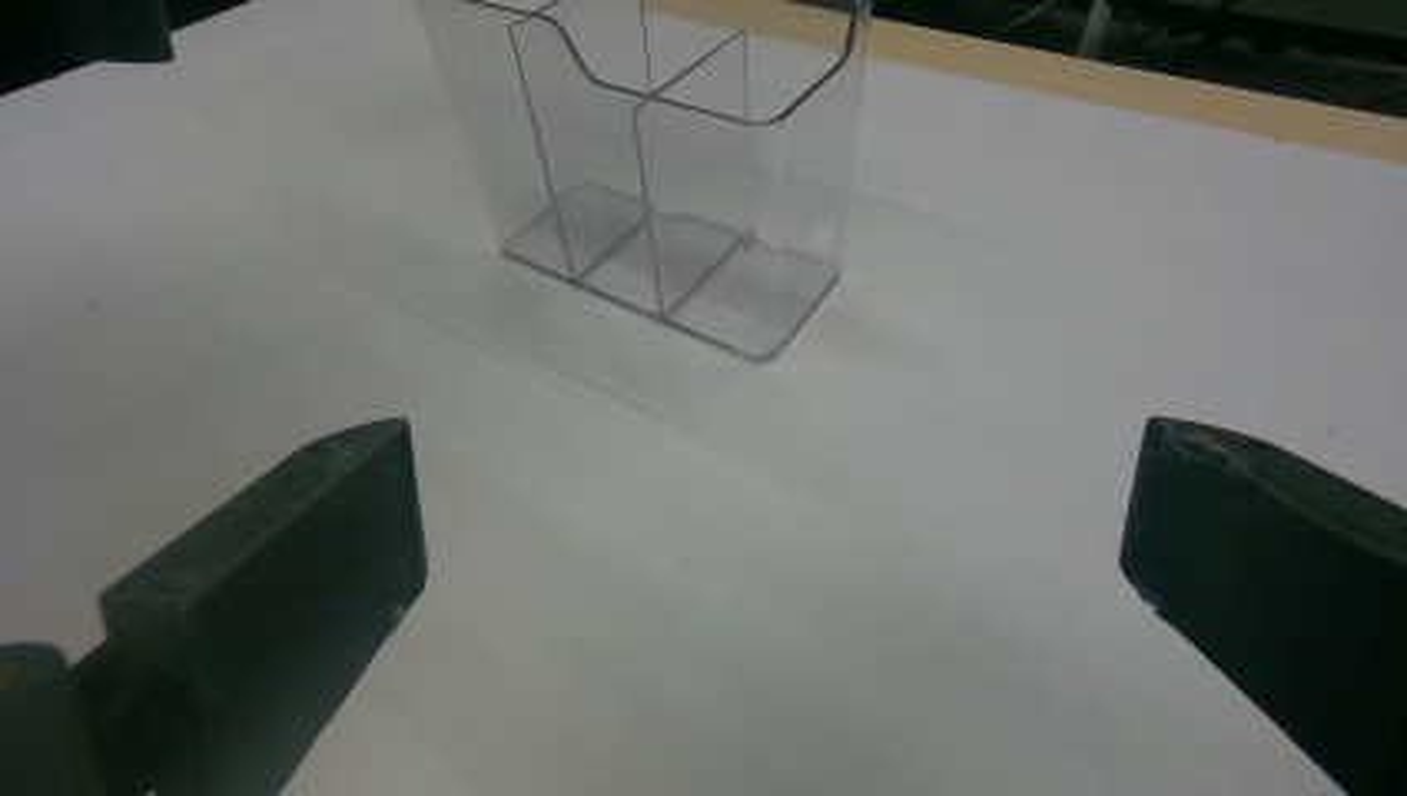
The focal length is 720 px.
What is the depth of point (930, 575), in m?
0.189
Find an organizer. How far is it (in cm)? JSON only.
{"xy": [658, 114], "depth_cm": 19.3}
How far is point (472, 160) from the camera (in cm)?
25.6
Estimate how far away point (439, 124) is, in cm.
36.7
